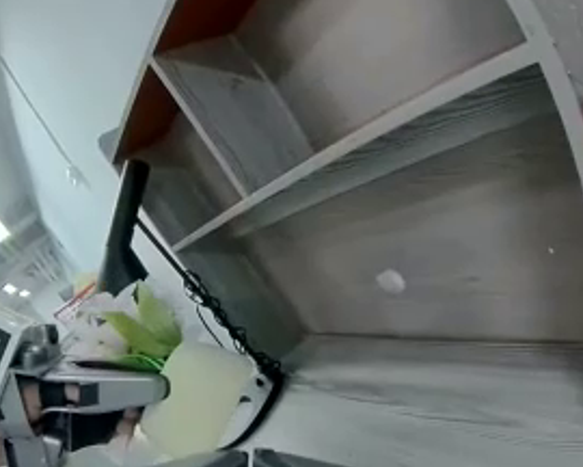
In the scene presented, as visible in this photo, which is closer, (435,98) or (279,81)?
(435,98)

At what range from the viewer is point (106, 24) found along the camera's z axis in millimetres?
617

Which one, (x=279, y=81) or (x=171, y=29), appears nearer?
(x=171, y=29)

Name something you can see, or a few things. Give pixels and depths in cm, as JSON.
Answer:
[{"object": "pot", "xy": [180, 396], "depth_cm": 25.9}]

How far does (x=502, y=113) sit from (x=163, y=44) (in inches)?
13.91

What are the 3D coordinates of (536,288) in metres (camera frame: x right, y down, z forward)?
(0.294, 0.054, 0.344)

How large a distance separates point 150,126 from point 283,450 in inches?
22.95

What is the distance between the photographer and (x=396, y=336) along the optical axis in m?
0.55

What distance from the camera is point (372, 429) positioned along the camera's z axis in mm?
387

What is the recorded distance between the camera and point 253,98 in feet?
1.38

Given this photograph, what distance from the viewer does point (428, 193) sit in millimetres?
386

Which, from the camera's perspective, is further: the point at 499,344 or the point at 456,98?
the point at 499,344

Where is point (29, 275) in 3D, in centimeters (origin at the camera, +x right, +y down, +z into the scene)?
(-359.5, 44.8, 366.0)

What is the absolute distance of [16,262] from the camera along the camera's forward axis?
3.56 m

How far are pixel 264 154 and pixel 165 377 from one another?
0.28 metres

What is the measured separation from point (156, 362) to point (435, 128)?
1.191ft

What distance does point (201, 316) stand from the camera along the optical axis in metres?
0.58

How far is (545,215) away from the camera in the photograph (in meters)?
0.30
